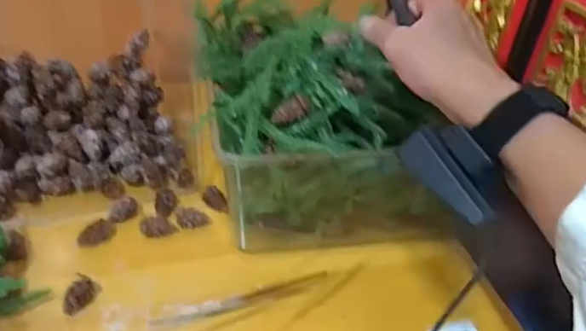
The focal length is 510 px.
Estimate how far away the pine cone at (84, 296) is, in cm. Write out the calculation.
Edges: (90, 277), (67, 314)
Actual size ≈ 4.0 cm
Size in the image = sqrt((90 - 67)^2 + (314 - 277)^2) = 44 px
Depth = focal length * actual size / size in the image = 510 * 4.0 / 44 = 46.4 cm
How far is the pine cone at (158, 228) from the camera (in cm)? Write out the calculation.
Edges: (140, 230), (177, 228)
Actual size ≈ 3.9 cm
Size in the image = sqrt((177 - 140)^2 + (230 - 228)^2) = 37 px
Depth = focal length * actual size / size in the image = 510 * 3.9 / 37 = 53.8 cm
